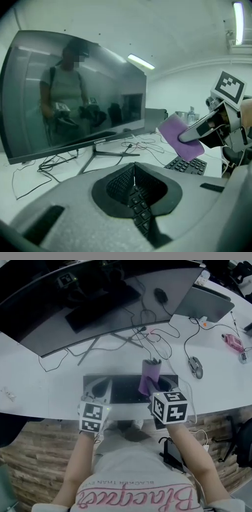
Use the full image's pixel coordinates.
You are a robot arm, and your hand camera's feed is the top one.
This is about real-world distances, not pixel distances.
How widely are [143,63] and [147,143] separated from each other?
114.58 inches

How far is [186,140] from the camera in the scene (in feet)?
0.467

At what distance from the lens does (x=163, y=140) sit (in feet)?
1.786

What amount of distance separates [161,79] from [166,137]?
3.888 metres

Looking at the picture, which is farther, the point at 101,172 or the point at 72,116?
the point at 72,116

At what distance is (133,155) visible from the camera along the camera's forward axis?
1.155ft

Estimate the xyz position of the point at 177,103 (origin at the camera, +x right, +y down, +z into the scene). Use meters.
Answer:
(2.099, -0.945, 2.562)

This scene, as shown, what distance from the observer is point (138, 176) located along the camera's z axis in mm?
89

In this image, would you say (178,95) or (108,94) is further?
(178,95)

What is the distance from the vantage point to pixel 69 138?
0.194 meters

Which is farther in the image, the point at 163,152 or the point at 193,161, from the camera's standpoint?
the point at 163,152

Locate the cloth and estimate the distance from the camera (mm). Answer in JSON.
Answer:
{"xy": [172, 131], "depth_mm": 169}

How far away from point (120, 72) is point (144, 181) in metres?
0.366

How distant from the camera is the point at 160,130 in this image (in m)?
0.189

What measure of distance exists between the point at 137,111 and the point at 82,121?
11.15 inches

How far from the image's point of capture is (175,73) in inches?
93.56

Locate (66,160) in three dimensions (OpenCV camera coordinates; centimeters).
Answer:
(-28.5, 16.4, 28.9)

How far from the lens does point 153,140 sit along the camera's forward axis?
53.7cm
